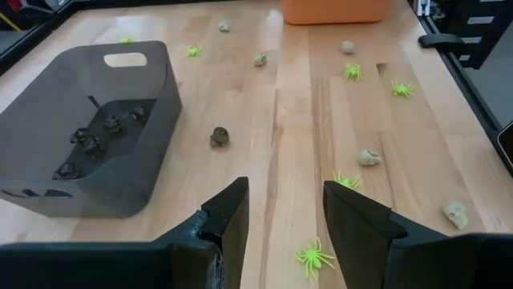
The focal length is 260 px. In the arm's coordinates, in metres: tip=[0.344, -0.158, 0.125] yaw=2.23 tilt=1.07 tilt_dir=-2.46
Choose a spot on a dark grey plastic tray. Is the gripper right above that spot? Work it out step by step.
Dark grey plastic tray: at (52, 109)
Spot straight below the gripper: (278, 278)
Offset right in the picture ≈ -0.250 m
Offset up in the picture ≈ 0.167 m
Picture right, in the arm's axes = (cos(yaw), sin(yaw)) = (cos(2.23), sin(2.23)) = (-0.612, 0.790)
Picture up, in the arm's axes = (-sin(yaw), cos(yaw)) = (-0.790, -0.612)
Move = offset right × picture right + offset up × picture up = -0.250 × (-0.612, 0.790) + 0.167 × (-0.790, -0.612) = (0.021, -0.300) m
New position = tip + move = (0.344, -0.158) + (0.021, -0.300) = (0.365, -0.458) m
Distance to move = √(0.021² + (-0.300)²) = 0.301 m
Lined up (within 0.02 m)? 0.301 ≥ 0.02, so no
